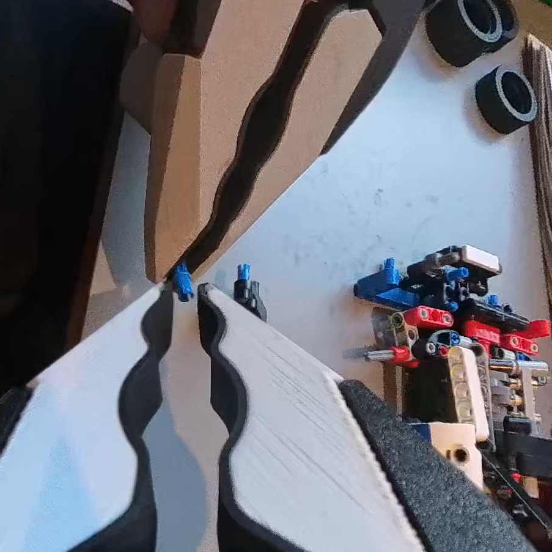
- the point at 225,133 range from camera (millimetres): 142
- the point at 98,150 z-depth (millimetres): 296
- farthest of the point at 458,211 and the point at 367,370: point at 458,211
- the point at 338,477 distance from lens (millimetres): 76
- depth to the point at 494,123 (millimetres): 373
